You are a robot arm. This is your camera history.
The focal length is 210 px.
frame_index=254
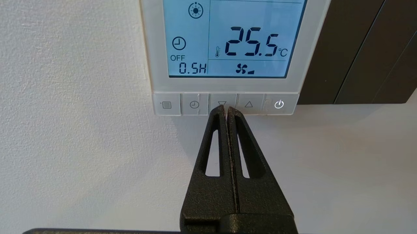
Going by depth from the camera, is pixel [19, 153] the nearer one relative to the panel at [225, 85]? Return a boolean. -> False
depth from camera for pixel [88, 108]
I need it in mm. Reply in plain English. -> Roughly 134 mm.
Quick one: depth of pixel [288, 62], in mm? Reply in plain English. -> It's about 106 mm away.
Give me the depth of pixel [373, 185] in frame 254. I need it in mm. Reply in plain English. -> Roughly 207 mm.
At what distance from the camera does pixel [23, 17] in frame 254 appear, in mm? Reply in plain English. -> 103 mm.
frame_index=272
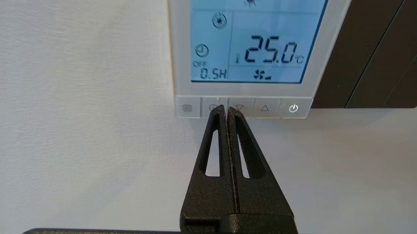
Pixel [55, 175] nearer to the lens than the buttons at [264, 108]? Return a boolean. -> False
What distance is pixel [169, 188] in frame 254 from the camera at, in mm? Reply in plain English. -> 188 mm from the camera.
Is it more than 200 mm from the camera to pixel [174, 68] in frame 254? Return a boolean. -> False
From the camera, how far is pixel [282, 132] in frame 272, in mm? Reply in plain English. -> That's 160 mm.
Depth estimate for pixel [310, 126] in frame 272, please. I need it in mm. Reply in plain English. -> Roughly 157 mm from the viewpoint.
